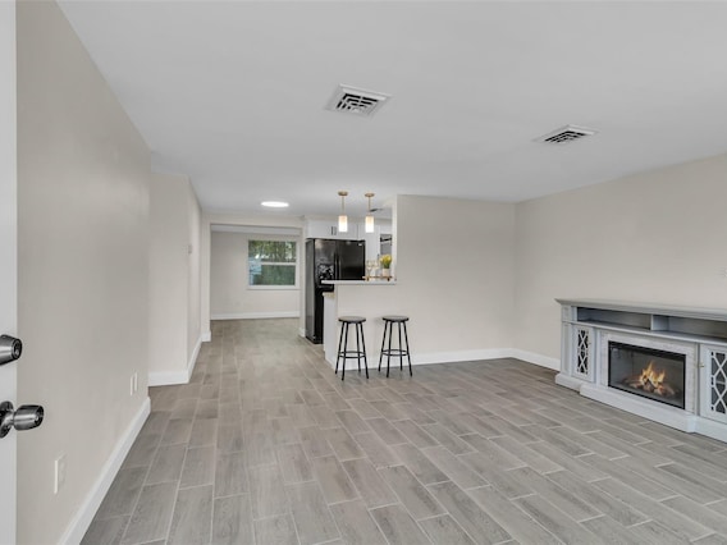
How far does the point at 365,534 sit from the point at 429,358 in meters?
3.64

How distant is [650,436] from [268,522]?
3015 mm

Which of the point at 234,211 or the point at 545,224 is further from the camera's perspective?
the point at 234,211

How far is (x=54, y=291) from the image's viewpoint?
4.96 ft

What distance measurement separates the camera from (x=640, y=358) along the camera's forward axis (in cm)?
372

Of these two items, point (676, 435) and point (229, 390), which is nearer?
point (676, 435)

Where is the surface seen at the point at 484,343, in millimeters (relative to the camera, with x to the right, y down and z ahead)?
(1807, 1063, 5743)

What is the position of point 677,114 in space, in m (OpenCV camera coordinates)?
(2.07, -1.04, 2.56)

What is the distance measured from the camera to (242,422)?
3.22 meters

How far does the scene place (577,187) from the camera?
4.77 m

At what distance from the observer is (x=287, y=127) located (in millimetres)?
2785

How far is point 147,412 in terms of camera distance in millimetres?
3231

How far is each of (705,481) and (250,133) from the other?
388 cm

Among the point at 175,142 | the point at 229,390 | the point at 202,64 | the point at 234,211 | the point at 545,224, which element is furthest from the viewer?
the point at 234,211

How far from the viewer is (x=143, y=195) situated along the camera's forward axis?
3.03 meters

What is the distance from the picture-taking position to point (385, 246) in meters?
9.15

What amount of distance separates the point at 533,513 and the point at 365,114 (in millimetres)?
2585

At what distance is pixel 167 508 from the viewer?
204 cm

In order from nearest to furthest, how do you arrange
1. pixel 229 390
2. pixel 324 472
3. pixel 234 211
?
1. pixel 324 472
2. pixel 229 390
3. pixel 234 211

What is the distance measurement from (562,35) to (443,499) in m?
2.44

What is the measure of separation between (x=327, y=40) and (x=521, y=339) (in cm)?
512

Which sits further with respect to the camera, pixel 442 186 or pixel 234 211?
pixel 234 211

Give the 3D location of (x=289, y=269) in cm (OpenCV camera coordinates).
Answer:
(-203, -9, 1040)
